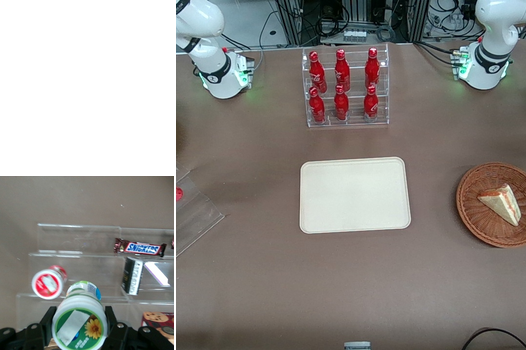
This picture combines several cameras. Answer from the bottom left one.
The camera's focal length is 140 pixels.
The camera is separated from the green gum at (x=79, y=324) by 13cm.
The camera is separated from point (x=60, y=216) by 41cm.
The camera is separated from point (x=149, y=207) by 41cm.
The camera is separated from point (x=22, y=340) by 9cm.
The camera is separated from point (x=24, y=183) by 40cm.
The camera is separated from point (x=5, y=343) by 9cm.
